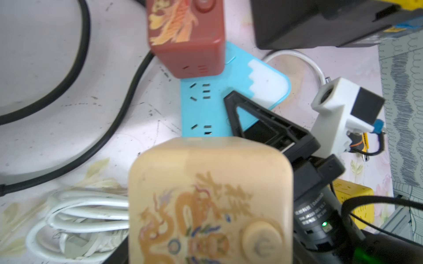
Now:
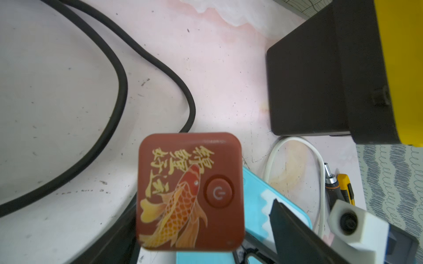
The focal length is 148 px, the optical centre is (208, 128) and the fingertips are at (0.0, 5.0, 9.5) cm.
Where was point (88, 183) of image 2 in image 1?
[82, 98]
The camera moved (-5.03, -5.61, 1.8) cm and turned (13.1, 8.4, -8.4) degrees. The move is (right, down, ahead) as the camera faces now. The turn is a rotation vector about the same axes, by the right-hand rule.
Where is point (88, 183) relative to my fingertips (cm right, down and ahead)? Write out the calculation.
In image 1: (82, 98)
Lens distortion: small
With the camera's turn undone = (82, 98) rotated by (-13.1, -8.4, 8.4) degrees = (49, 109)
Shift in y = 109 - 183 = -74 px
Pixels from centre = 109 - 128 = -19 px
Depth = (focal length · move down - pixels from centre · move ahead) / shift = (148 · (-5.61) - (-19) · 1.8) / (-74) = (-830.28 - (-34.2)) / (-74) = -796.08 / (-74) = 10.8 cm
Right of the camera ≈ -8.7 cm
Down from the camera ≈ 3.7 cm
Offset = (right, down, depth) - fingertips = (-8.7, 3.7, 10.8) - (0.0, 5.0, 9.5) = (-8.7, -1.3, 1.3) cm
If I closed now, would that point be between the fingertips? no
